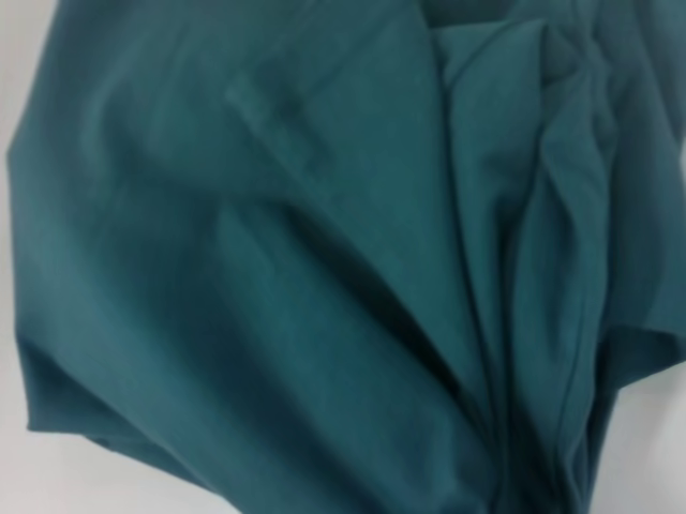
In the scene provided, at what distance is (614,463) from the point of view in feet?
0.695

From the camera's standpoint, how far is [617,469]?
0.211 meters

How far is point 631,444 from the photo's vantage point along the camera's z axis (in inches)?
8.29

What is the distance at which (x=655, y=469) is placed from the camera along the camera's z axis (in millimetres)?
206

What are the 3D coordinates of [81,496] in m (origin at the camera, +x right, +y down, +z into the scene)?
(-0.127, 0.112, 0.311)

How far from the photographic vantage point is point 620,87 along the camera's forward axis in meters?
0.218

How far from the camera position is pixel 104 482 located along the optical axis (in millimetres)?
306

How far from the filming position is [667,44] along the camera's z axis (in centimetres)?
21.8

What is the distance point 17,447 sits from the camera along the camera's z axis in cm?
33.7

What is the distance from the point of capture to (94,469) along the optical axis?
31.1 cm
